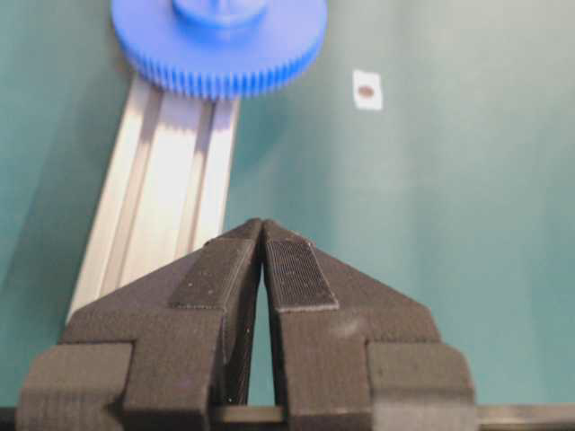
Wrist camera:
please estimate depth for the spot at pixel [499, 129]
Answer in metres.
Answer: 0.389 metres.
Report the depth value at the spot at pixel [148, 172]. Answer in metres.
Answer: 0.318 metres.
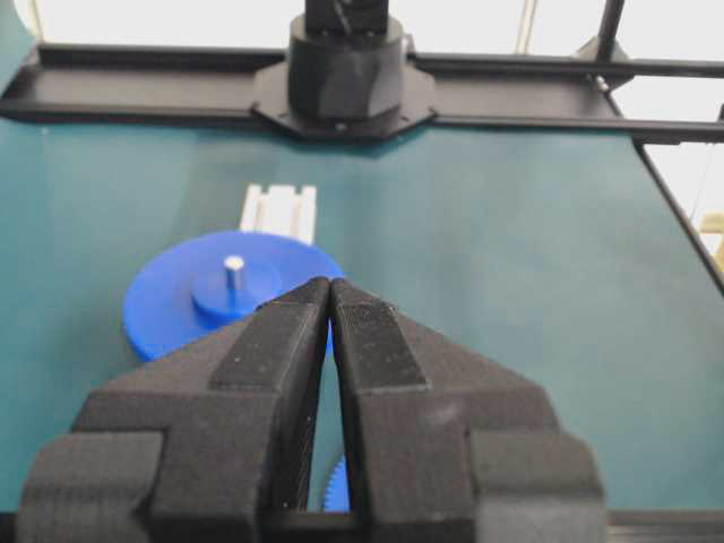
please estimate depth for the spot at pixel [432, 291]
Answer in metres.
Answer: 0.613 metres.
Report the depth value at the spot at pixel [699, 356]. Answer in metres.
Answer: 0.545 metres.
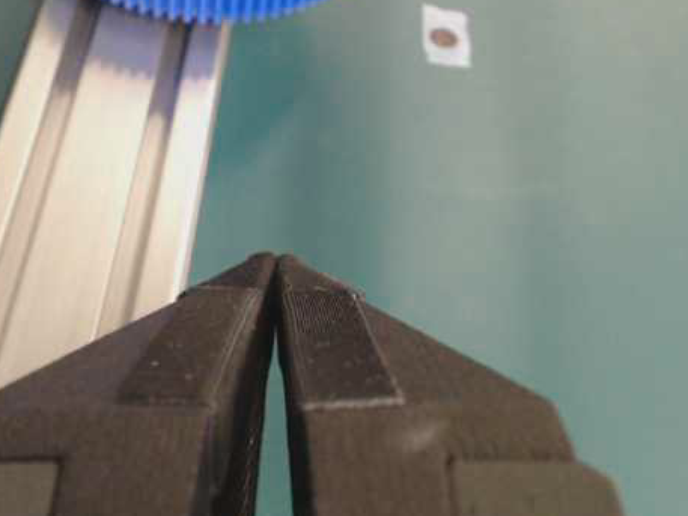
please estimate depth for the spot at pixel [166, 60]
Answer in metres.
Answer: 0.331 metres.
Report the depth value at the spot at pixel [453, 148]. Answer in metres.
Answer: 0.358 metres.
